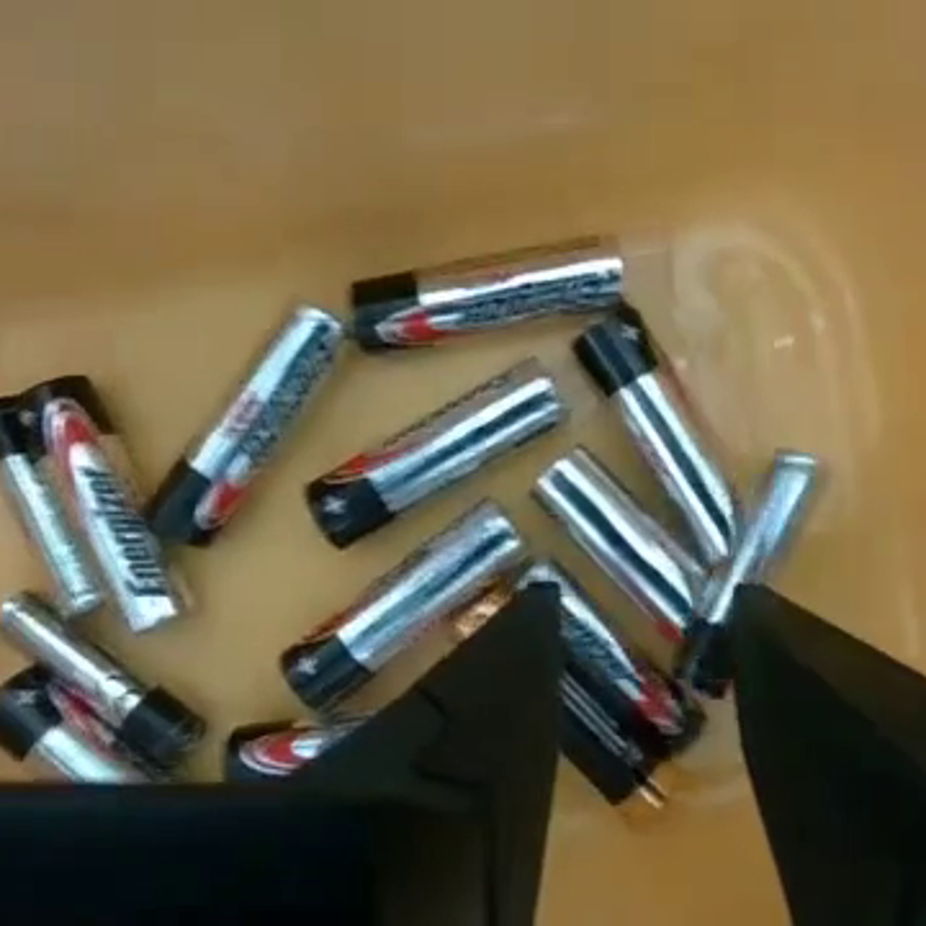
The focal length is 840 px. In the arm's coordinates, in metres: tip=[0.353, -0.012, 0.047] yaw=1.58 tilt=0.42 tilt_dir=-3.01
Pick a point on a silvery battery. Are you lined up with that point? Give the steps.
Silvery battery: at (628, 544)
Spot straight below the gripper: (648, 583)
Error right in the image ~ -0.004 m
Error up in the image ~ 0.007 m
Image right, in the arm's axes = (cos(yaw), sin(yaw)) = (cos(1.58), sin(1.58)) = (-0.009, 1.000)
Image up, in the arm's axes = (-sin(yaw), cos(yaw)) = (-1.000, -0.009)
Move = error right * image right + error up * image up = -0.004 * (-0.009, 1.000) + 0.007 * (-1.000, -0.009) = (-0.007, -0.004) m
Goal = tip + move = (0.353, -0.012) + (-0.007, -0.004) = (0.346, -0.016) m
Length of the move = sqrt((-0.007)**2 + (-0.004)**2) = 0.008 m
Lined up (within 0.02 m)? 0.008 < 0.02, so yes
